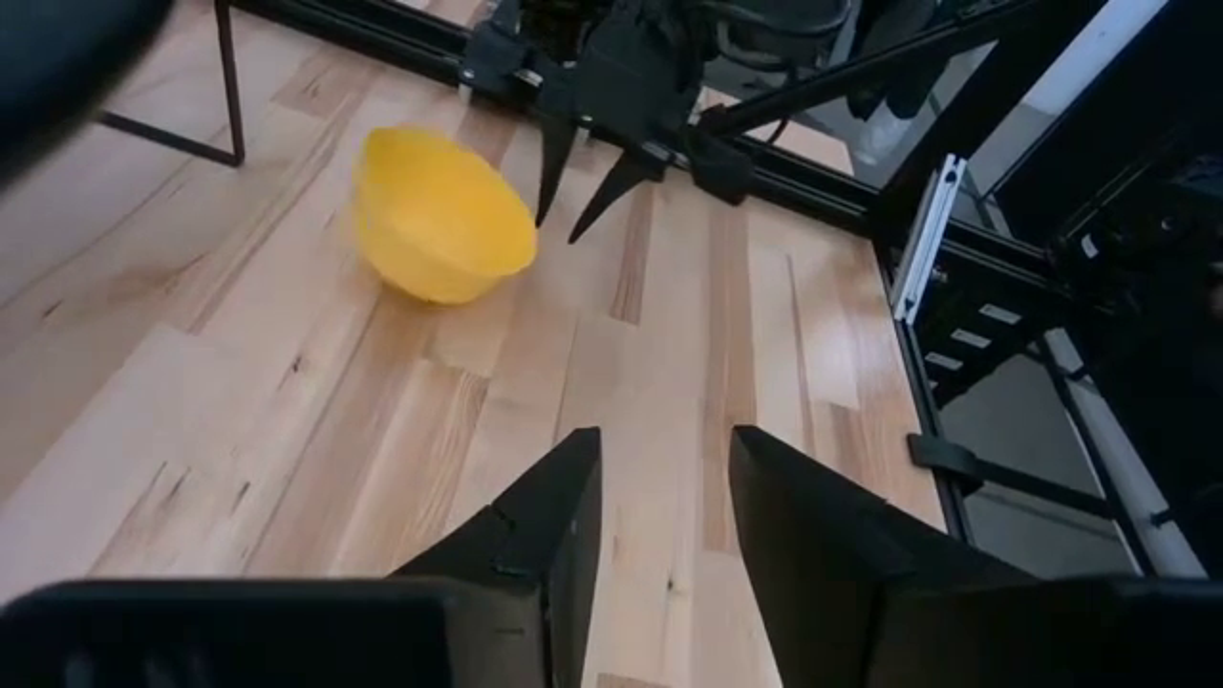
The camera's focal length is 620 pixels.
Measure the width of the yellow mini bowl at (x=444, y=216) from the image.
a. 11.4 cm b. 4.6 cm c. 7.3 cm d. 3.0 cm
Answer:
a
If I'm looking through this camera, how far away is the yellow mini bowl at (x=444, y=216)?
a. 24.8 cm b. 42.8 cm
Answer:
b
